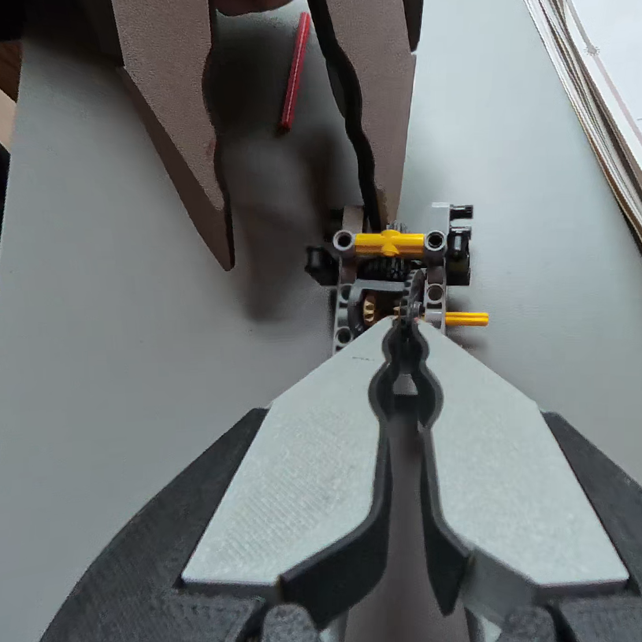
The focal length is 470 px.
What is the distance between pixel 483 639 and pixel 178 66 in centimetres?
18.7

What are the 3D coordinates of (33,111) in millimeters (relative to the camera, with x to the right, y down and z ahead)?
(-133, -98, 270)

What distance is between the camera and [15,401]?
0.211 m

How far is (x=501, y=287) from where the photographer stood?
0.554 ft

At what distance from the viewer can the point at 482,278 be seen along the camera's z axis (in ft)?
0.566

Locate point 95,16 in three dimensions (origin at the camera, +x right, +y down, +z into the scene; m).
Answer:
(-0.055, -0.078, 0.145)

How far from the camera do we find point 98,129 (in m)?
0.254

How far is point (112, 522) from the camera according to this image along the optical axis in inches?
7.09

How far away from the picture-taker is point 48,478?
0.194 m

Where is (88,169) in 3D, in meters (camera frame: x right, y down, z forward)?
(-0.101, -0.066, 0.246)

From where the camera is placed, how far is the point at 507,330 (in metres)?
0.162

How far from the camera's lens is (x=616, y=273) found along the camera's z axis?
15.8 centimetres

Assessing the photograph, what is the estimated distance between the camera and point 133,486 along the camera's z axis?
7.21 inches
